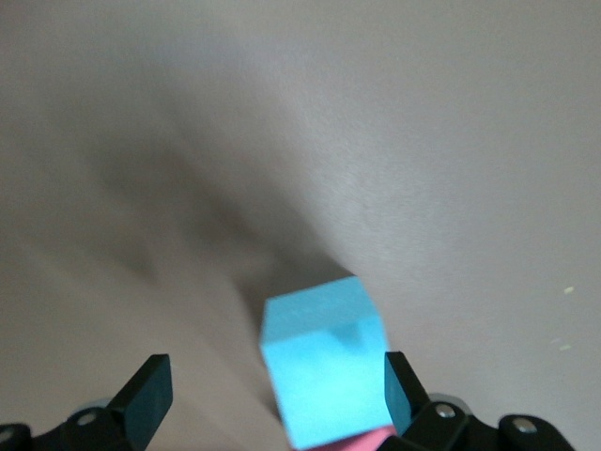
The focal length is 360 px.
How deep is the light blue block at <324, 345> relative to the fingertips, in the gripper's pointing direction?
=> Roughly 0.4 in ahead of the tips.
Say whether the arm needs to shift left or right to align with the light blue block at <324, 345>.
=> Right!
